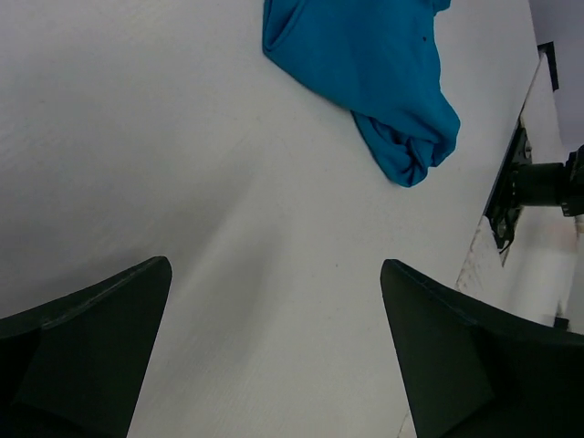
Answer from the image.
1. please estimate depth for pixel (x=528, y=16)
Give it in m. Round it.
0.56 meters
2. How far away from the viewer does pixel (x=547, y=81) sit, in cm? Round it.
65 centimeters
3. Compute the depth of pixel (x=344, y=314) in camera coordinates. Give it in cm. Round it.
28 centimeters
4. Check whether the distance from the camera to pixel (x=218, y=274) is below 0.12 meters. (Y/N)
N
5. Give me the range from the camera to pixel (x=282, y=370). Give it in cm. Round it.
23 centimeters
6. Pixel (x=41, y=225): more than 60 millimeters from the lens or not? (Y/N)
Y
